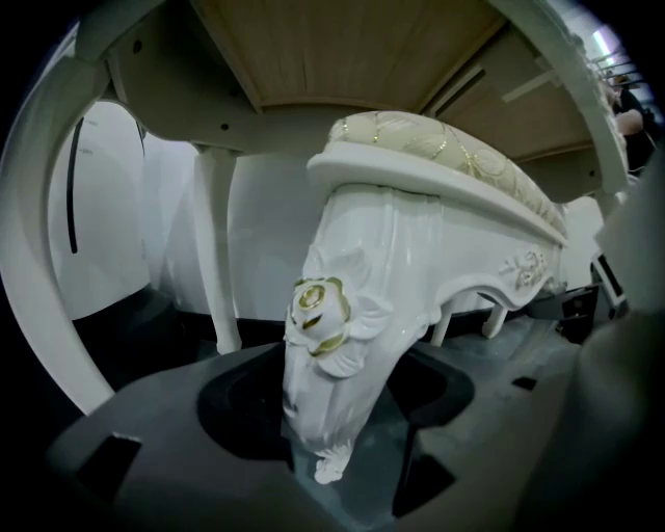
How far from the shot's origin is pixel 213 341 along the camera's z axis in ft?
1.319

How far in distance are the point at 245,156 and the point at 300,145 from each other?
0.417ft

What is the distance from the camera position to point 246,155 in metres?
0.278

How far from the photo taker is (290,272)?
409 mm

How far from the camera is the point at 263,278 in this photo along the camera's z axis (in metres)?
0.405

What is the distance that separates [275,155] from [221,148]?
0.125 metres

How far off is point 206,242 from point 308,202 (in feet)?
0.829

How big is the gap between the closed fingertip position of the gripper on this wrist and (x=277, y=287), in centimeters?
34.7

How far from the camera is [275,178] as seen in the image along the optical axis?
339 mm

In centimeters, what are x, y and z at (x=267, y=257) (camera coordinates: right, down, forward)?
(-17.6, -2.0, 39.2)

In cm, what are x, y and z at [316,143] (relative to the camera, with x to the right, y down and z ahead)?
(-3.9, -25.8, 28.5)

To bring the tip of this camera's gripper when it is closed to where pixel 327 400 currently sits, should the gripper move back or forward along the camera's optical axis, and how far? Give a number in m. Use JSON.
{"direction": "back", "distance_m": 0.059}

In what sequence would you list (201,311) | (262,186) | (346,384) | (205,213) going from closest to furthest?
(346,384)
(205,213)
(262,186)
(201,311)

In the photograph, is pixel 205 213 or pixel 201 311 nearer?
pixel 205 213

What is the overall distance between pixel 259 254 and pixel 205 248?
0.133 m

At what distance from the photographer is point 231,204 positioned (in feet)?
1.133

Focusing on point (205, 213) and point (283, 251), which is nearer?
point (205, 213)

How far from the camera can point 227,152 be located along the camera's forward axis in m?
0.247

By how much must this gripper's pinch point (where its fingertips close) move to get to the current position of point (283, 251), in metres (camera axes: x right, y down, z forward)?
(-0.141, -0.086, 0.283)

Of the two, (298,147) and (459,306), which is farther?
(459,306)

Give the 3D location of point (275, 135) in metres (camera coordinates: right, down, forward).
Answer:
(-0.123, -0.271, 0.262)

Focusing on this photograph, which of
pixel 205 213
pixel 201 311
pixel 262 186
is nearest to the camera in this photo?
pixel 205 213

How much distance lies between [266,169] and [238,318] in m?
0.424

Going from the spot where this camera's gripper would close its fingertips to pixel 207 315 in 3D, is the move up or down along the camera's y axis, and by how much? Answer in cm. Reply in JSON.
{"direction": "down", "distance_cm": 11.7}

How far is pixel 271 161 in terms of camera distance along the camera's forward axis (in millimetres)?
323

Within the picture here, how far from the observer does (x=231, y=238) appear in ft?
1.208

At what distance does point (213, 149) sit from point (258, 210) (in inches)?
6.78
